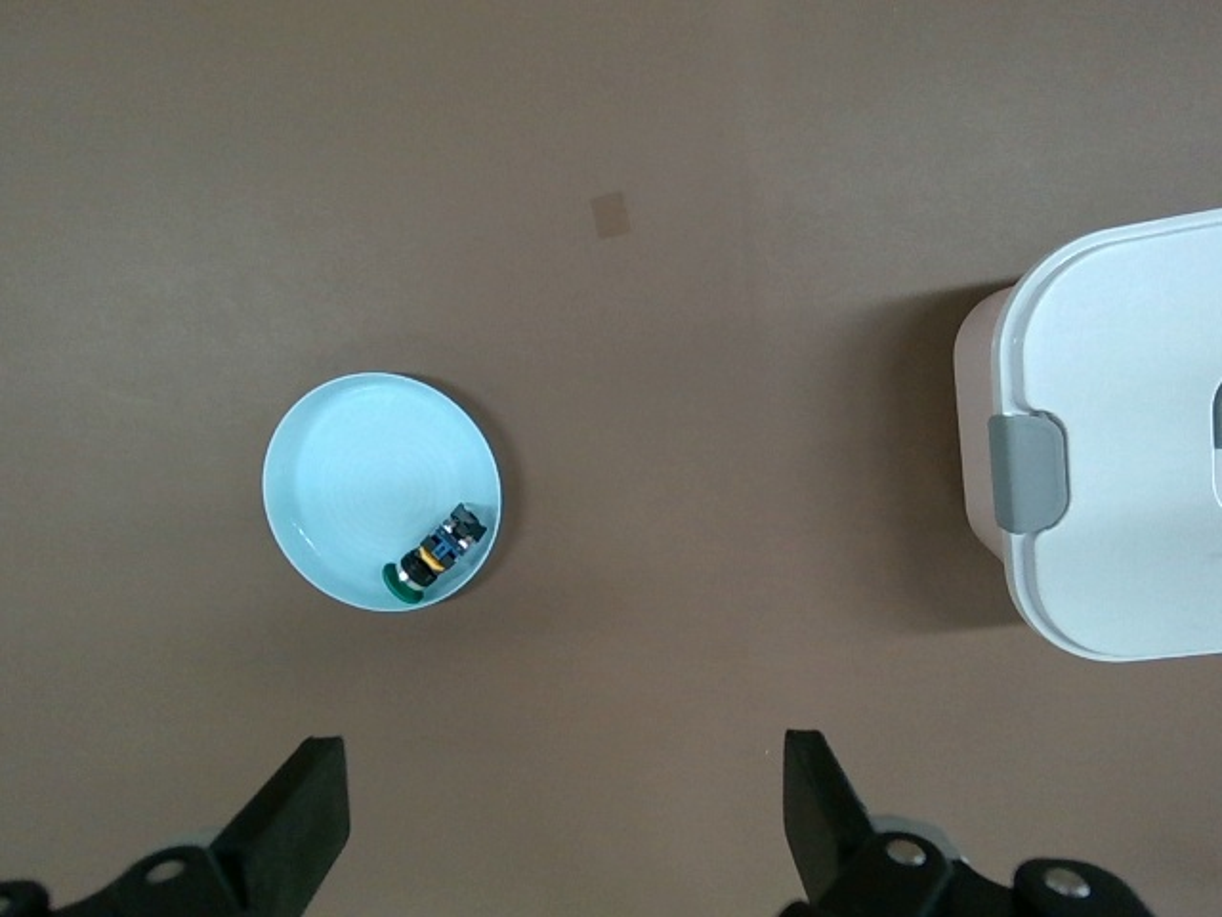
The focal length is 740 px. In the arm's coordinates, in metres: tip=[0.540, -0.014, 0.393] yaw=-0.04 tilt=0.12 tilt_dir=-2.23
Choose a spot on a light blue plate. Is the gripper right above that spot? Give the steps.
Light blue plate: pixel (371, 459)
Where the gripper would land: (641, 449)
Gap right in the picture ≈ -0.208 m
Gap up in the picture ≈ -0.006 m
Picture right, in the arm's axes = (cos(yaw), sin(yaw)) = (cos(-0.04), sin(-0.04)) = (0.999, -0.040)
Picture up, in the arm's axes = (-sin(yaw), cos(yaw)) = (0.040, 0.999)
Move = gap right × picture right + gap up × picture up = -0.208 × (0.999, -0.040) + (-0.006) × (0.040, 0.999) = (-0.208, 0.002) m
Goal = tip + move = (0.540, -0.014) + (-0.208, 0.002) = (0.332, -0.012) m
Length of the move = √((-0.208)² + 0.002²) = 0.208 m
Lined up (within 0.02 m)? 0.208 ≥ 0.02, so no
